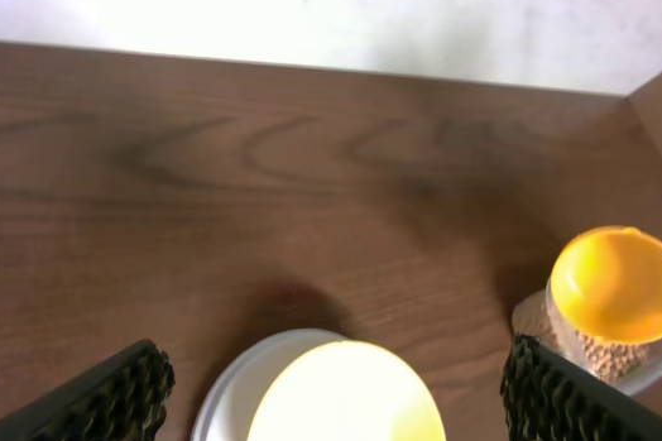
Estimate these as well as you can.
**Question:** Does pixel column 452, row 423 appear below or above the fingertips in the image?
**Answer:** below

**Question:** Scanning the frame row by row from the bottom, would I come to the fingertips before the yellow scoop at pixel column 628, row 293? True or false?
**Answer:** true

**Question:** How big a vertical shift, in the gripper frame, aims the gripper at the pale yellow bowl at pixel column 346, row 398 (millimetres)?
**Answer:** 137 down

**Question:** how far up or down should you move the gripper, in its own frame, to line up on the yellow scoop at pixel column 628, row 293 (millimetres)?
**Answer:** 68 down

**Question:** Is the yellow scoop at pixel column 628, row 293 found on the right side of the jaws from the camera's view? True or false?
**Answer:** true

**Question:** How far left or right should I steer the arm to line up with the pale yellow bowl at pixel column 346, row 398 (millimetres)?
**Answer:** 4 right

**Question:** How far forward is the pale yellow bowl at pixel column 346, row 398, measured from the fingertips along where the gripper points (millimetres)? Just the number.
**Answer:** 107

